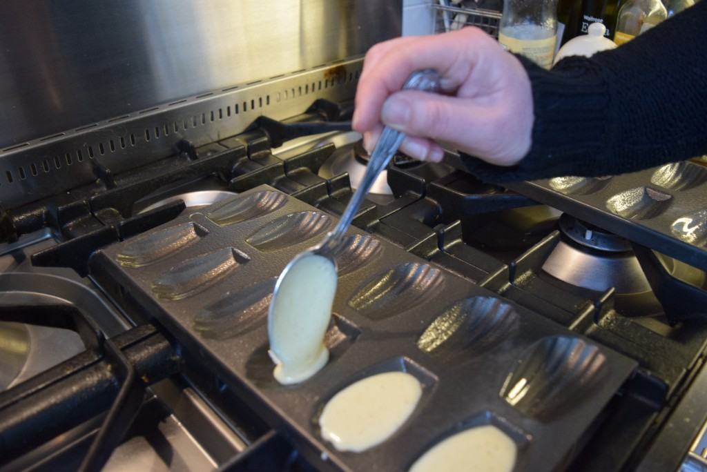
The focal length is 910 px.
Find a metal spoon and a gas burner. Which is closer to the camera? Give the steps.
Metal spoon: pixel (327, 249), depth ≈ 48.3 cm
Gas burner: pixel (609, 266), depth ≈ 59.1 cm
Comparison: 48.3 < 59.1
Closer to the camera: metal spoon
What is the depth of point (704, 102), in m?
0.49
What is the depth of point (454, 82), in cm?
46.8
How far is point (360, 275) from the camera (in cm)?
51.9
